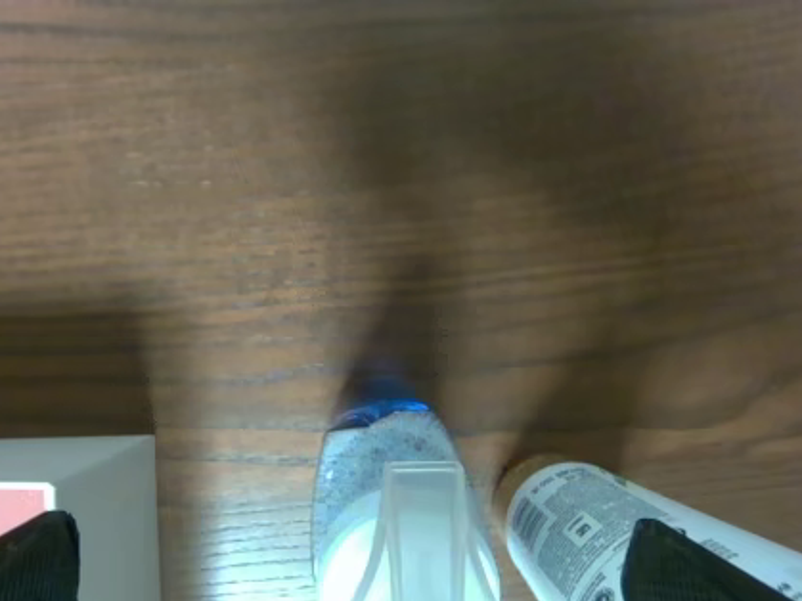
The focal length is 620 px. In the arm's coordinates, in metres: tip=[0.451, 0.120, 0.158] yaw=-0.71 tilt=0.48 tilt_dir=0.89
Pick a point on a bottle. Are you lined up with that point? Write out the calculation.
Bottle: at (569, 506)
Going straight down, the gripper lands at: (347, 558)
Gap right in the picture ≈ 0.070 m
Gap up in the picture ≈ -0.014 m, after correcting for the viewing angle (in raw pixels, the point is above the landing spot)
Picture right, in the arm's axes = (cos(yaw), sin(yaw)) = (cos(-0.71), sin(-0.71)) = (0.758, -0.652)
Picture up, in the arm's axes = (-sin(yaw), cos(yaw)) = (0.652, 0.758)
Move = gap right * picture right + gap up * picture up = 0.070 * (0.758, -0.652) + (-0.014) * (0.652, 0.758) = (0.044, -0.056) m
Target = tip + move = (0.451, 0.120) + (0.044, -0.056) = (0.495, 0.064) m
Length of the move = sqrt(0.044^2 + (-0.056)^2) = 0.071 m
Lined up (within 0.02 m)? 0.071 >= 0.02, so no
